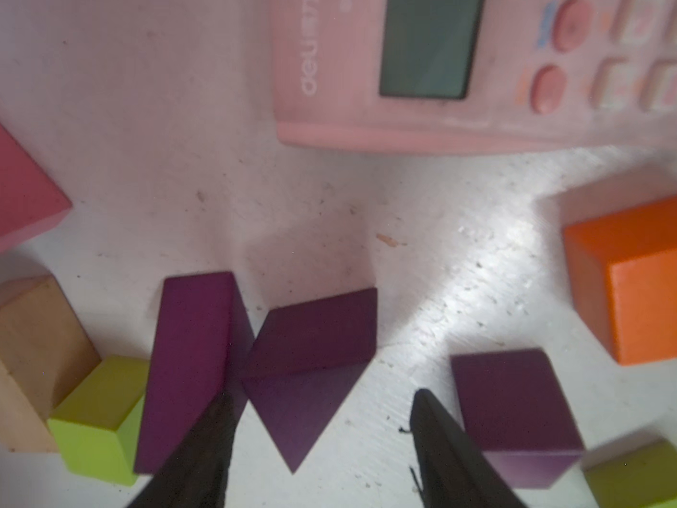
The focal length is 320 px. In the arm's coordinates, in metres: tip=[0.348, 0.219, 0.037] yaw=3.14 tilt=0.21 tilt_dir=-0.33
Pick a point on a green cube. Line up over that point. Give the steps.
Green cube: at (649, 480)
Spot straight below the gripper: (324, 407)
Error right in the picture ≈ 0.106 m
Error up in the picture ≈ -0.031 m
Picture right, in the arm's axes = (cos(yaw), sin(yaw)) = (cos(3.14), sin(3.14)) = (-1.000, 0.002)
Picture up, in the arm's axes = (-sin(yaw), cos(yaw)) = (-0.002, -1.000)
Move = error right × picture right + error up × picture up = 0.106 × (-1.000, 0.002) + (-0.031) × (-0.002, -1.000) = (-0.106, 0.031) m
New position = tip + move = (0.348, 0.219) + (-0.106, 0.031) = (0.242, 0.250) m
Length of the move = √((-0.106)² + 0.031²) = 0.110 m
Lined up to begin with (within 0.02 m)? 0.110 ≥ 0.02, so no
